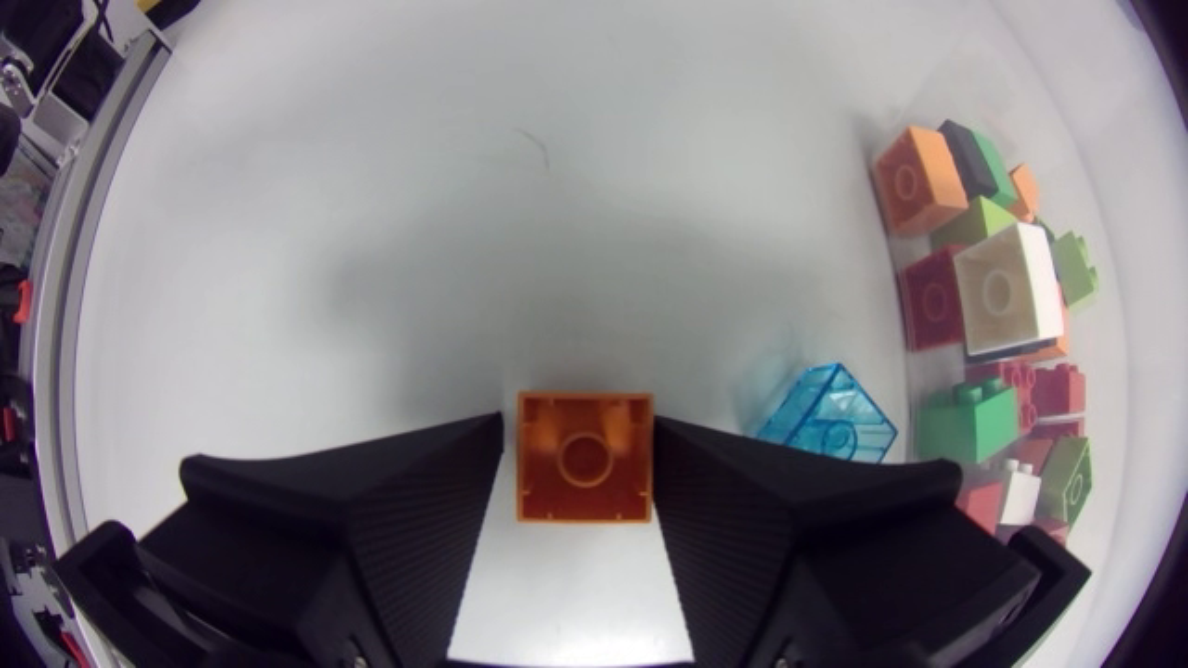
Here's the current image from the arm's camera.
A grasp on the square orange brick seen at x=585, y=472 requires a jaw opening of about 3.8 cm.
Along the camera's viewing axis, the square orange brick seen at x=585, y=472 is 11.0 cm out.
The distance between the camera and the translucent blue brick seen at x=828, y=412 comes out to 9.8 cm.
